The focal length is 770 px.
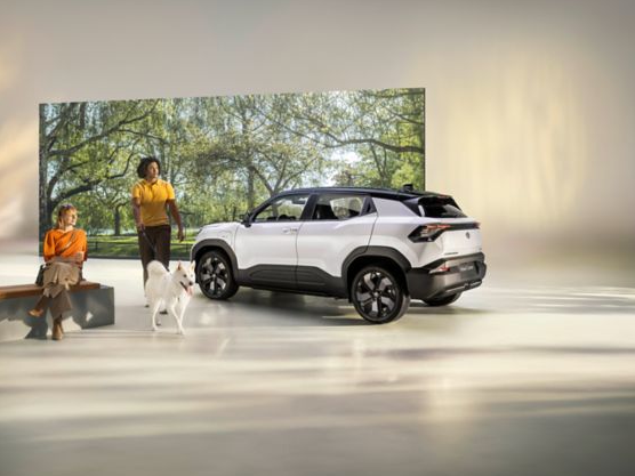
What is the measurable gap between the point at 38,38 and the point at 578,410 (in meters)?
17.0

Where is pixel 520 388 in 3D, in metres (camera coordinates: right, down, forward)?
(1.38, 1.02, 5.24)

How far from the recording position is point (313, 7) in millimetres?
16139

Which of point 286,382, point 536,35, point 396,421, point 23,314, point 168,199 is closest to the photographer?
point 396,421

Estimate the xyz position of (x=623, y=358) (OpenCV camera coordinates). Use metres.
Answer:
(2.48, 0.98, 6.27)

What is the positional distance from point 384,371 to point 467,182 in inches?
395

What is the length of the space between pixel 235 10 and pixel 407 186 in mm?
9879

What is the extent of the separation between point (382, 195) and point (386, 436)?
4264 mm

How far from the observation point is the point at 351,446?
3.93 metres

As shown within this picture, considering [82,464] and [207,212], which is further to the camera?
[207,212]

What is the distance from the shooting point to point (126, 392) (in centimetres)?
511

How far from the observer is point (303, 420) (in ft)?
14.5

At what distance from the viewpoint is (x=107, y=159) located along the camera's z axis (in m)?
17.6

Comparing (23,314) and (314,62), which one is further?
(314,62)

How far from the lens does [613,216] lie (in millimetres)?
14614

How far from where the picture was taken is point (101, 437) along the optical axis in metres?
4.09

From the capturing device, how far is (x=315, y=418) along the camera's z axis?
4469mm

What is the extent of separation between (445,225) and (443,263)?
377 mm

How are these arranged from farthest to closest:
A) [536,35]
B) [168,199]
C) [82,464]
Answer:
[536,35]
[168,199]
[82,464]

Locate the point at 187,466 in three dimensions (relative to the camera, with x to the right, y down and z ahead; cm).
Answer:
(-61, 107, 363)

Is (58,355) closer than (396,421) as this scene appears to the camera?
No

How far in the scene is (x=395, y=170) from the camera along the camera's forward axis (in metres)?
15.4

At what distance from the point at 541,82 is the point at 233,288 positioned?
27.4 ft
